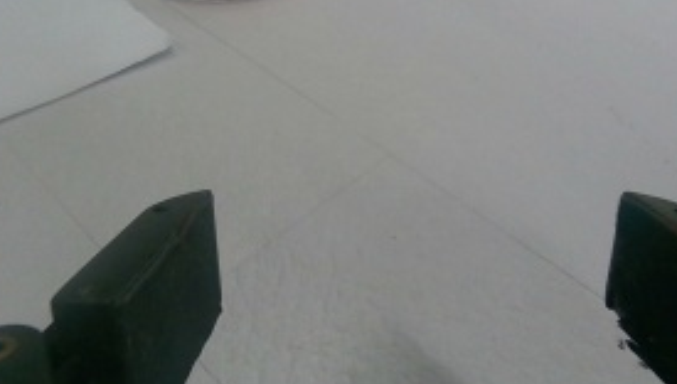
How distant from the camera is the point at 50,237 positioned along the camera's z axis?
16.0 centimetres

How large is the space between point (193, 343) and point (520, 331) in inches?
3.69

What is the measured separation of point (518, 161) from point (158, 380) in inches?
5.89

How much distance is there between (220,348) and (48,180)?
8.4 cm

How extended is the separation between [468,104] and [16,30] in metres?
0.190

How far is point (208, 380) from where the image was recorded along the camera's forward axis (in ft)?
0.436

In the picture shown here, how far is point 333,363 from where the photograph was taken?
137mm

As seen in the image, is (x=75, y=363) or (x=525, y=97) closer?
(x=75, y=363)

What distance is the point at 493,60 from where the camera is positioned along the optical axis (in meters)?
0.230

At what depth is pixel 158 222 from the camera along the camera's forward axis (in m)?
0.085

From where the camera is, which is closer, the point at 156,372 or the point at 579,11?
the point at 156,372

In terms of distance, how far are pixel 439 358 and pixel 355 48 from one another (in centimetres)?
14.2

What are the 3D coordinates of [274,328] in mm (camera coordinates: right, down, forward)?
(-17, 36, 143)

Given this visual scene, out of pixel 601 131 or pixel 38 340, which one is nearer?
pixel 38 340

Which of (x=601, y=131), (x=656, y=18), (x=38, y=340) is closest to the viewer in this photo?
(x=38, y=340)

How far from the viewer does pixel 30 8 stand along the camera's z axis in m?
0.242

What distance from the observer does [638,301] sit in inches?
3.44

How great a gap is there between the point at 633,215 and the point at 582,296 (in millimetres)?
71

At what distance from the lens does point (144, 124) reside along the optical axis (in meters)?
0.195

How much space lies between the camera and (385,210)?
0.563ft

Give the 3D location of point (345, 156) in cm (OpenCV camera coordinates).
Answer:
(0.3, -1.2, 18.7)

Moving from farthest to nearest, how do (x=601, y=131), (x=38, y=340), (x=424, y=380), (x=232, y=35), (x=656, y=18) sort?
(x=656, y=18) → (x=232, y=35) → (x=601, y=131) → (x=424, y=380) → (x=38, y=340)

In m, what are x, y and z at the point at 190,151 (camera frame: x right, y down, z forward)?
(-0.050, -0.014, 0.186)
